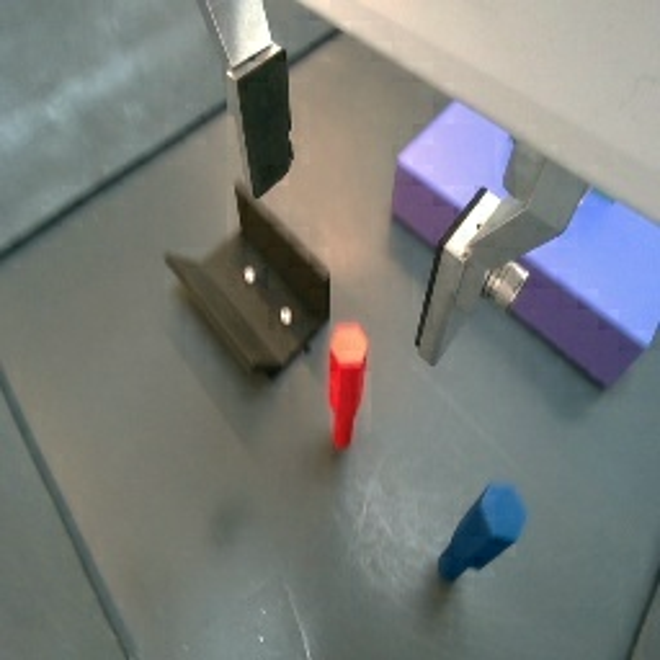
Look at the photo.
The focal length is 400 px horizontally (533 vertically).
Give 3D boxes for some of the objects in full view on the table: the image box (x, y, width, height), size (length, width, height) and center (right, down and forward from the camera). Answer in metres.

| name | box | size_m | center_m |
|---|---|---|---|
| red hexagonal peg | [330, 322, 39, 127] | [0.023, 0.021, 0.101] | [0.011, 0.036, 0.278] |
| black metal bracket | [165, 186, 165, 190] | [0.120, 0.087, 0.046] | [-0.072, -0.028, 0.353] |

